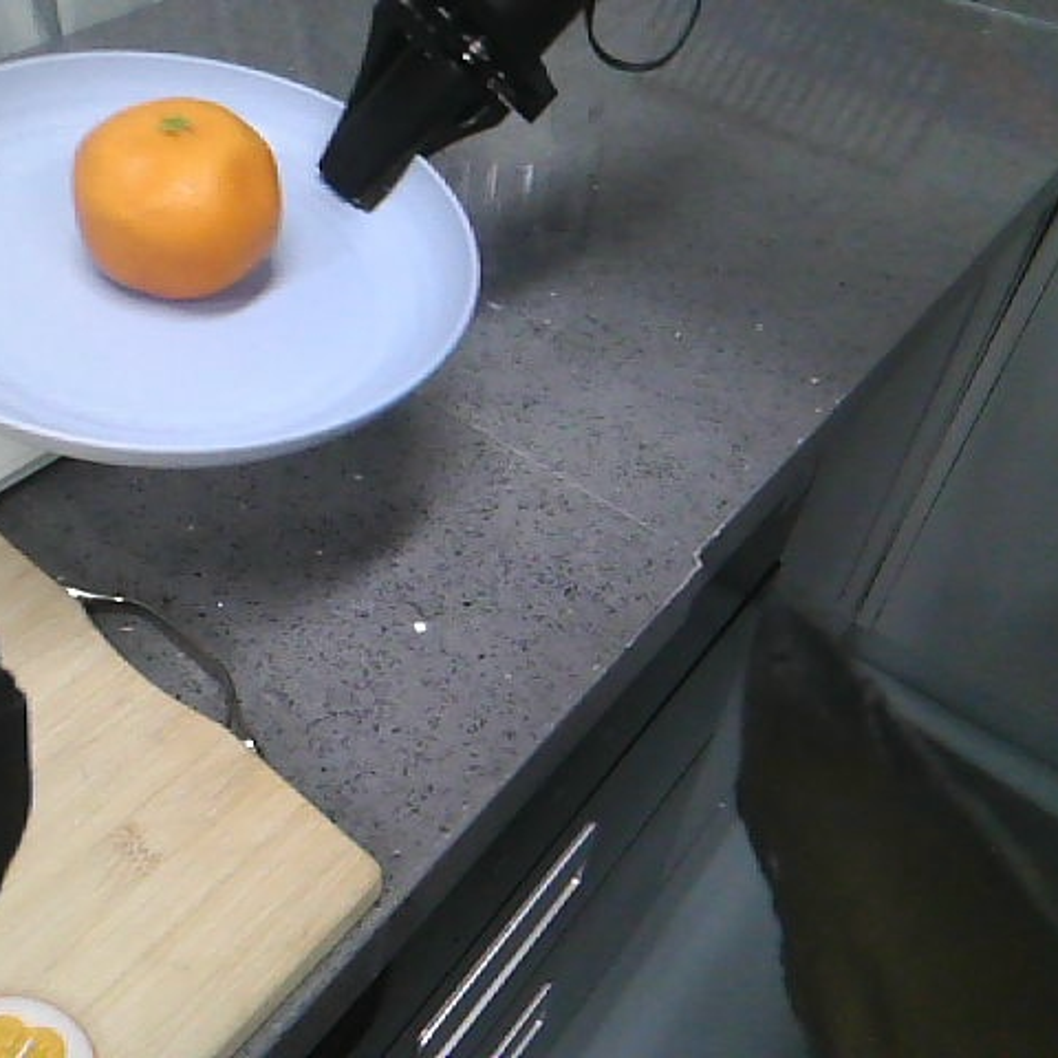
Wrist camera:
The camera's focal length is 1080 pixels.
Question: If the wooden cutting board seen at (177, 887) is the target, which direction of camera turn would correct the aim, right or left? Return JSON.
Answer: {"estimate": "left"}

Question: If only the left half of the picture were kept, would the orange seen at (177, 197) be cropped out? Return JSON.
Answer: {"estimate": "no"}

